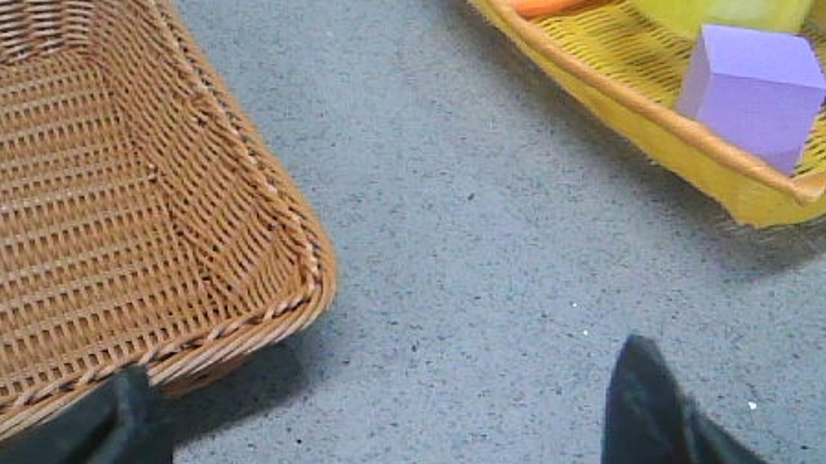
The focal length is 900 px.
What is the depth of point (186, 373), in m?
0.326
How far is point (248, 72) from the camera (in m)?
0.582
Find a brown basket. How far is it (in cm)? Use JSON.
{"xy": [59, 209], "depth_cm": 45.5}
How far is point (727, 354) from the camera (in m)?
0.432
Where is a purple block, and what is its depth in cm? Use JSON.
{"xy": [757, 87], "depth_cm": 47.0}
